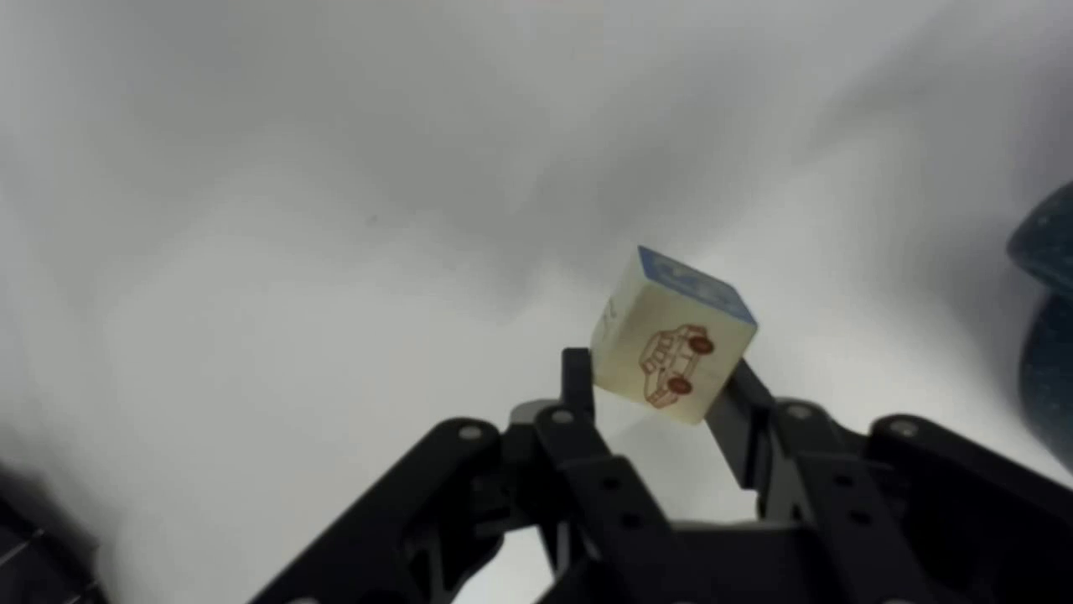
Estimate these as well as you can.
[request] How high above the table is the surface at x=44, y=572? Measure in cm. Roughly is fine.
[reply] Around 2 cm.
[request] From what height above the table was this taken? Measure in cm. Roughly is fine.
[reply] Around 18 cm.
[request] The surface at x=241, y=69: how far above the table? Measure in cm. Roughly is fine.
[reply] Around 0 cm.
